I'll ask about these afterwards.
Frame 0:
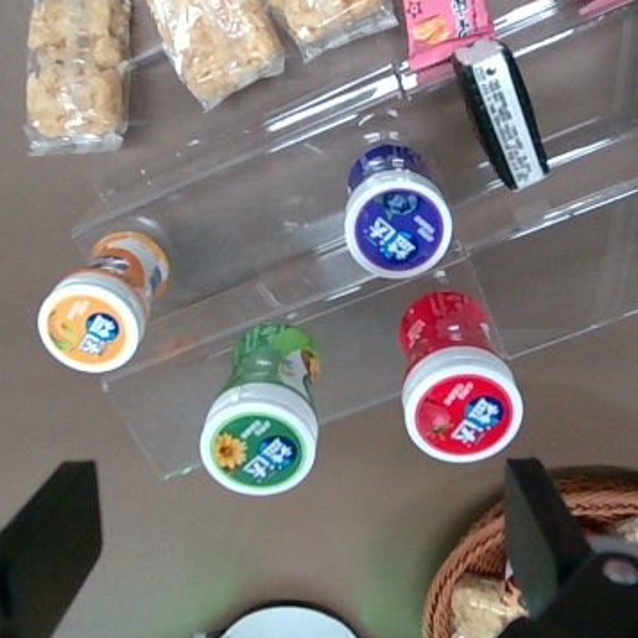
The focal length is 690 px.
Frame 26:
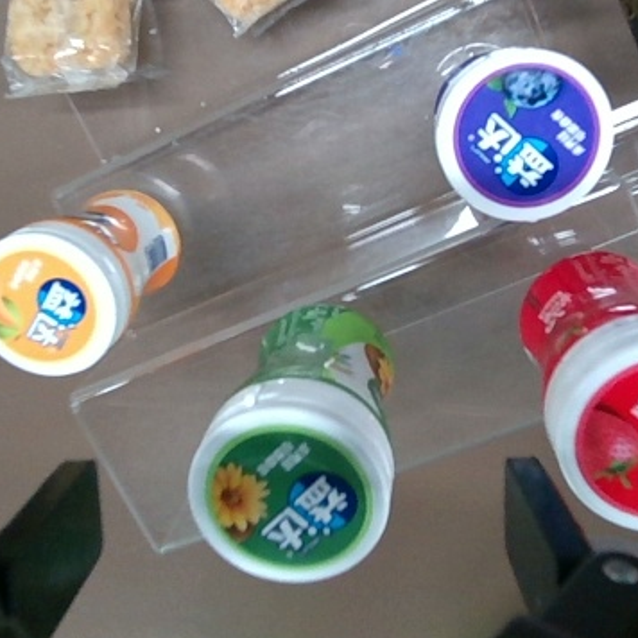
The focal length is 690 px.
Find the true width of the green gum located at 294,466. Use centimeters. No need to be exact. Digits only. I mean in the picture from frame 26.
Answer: 5
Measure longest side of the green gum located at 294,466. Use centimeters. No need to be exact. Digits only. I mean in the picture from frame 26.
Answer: 9
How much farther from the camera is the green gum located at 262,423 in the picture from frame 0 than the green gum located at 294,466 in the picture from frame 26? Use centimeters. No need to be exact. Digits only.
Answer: 14
